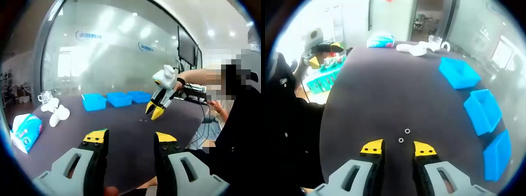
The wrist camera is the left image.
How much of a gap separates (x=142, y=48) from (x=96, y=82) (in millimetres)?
606

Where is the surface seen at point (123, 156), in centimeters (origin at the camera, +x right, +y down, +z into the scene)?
(-2.2, 14.7, 17.3)

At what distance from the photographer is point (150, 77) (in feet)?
3.287

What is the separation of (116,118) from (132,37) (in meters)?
0.801

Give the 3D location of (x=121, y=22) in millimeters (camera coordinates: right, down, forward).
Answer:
(-110, -746, 650)

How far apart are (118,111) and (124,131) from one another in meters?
0.188

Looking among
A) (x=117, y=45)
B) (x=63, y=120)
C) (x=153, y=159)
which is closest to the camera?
(x=153, y=159)

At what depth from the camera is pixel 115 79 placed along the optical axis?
2.552ft

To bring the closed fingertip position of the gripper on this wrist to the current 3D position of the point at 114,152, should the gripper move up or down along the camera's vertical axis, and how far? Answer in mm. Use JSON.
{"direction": "down", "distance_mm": 93}

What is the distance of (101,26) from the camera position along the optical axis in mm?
565

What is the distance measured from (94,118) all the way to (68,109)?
0.210 metres

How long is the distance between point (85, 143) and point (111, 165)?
122 millimetres

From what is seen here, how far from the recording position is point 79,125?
0.278 m

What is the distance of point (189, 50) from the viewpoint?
80.2 cm

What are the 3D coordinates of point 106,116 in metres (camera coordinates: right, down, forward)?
(-0.125, 0.098, 0.385)

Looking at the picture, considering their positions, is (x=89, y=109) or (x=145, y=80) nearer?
(x=89, y=109)

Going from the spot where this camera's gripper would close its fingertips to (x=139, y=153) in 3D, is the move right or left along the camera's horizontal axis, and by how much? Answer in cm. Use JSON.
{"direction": "right", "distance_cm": 2.1}

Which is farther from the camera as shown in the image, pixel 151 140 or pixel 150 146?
pixel 151 140

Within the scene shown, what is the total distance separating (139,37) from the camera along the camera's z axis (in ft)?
2.621

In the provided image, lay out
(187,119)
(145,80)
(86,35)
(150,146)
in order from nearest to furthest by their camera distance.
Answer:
(150,146)
(187,119)
(86,35)
(145,80)

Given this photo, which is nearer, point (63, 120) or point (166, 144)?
point (166, 144)

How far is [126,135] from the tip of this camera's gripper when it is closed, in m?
0.158

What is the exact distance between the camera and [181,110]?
50.1cm

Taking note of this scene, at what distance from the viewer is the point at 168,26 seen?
1008mm

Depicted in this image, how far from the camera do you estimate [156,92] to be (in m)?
0.363

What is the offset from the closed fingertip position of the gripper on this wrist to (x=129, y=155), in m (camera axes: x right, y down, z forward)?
(-0.006, 0.096, 0.054)

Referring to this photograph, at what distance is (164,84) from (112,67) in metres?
0.572
